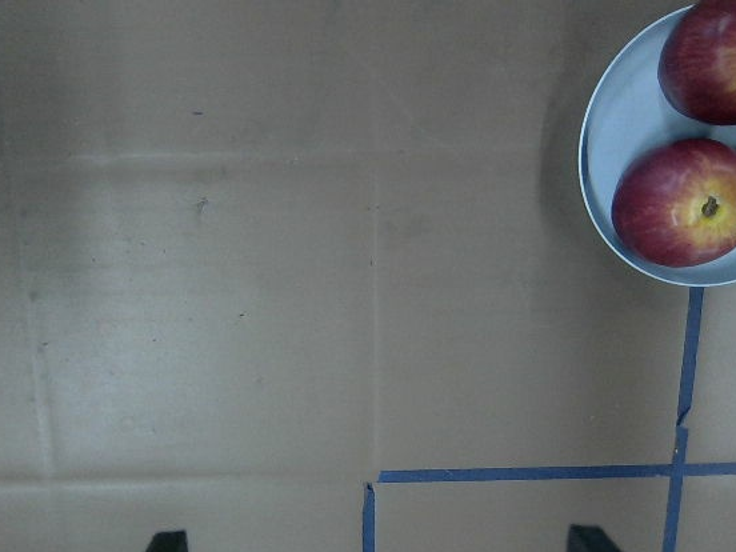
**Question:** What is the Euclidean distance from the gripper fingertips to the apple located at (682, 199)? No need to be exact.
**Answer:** Looks like 31 cm.

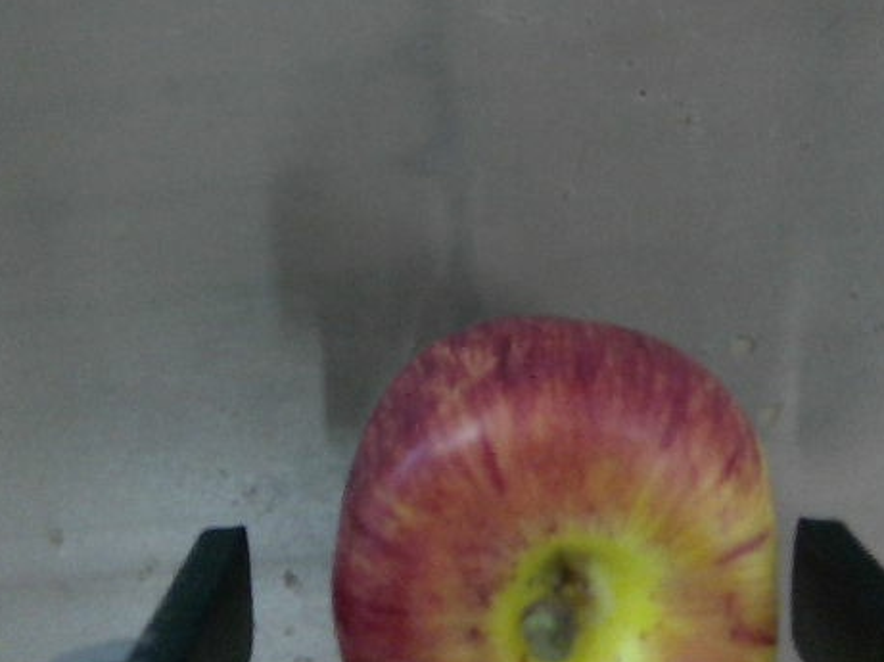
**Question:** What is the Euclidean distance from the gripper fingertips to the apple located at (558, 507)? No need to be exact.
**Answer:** Looks like 6 cm.

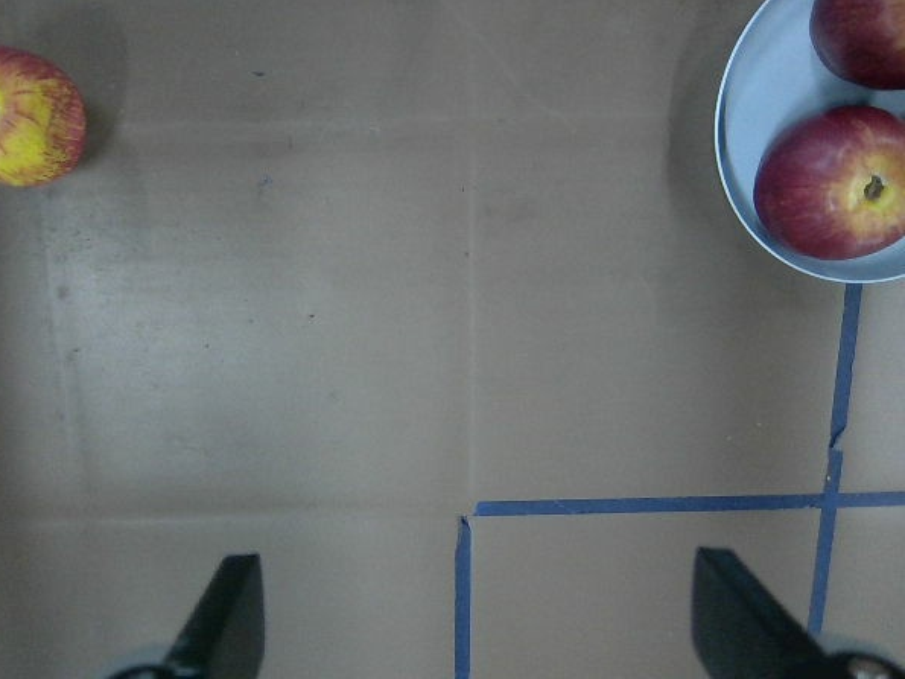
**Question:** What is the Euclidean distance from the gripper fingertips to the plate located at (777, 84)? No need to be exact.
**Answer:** Looks like 35 cm.

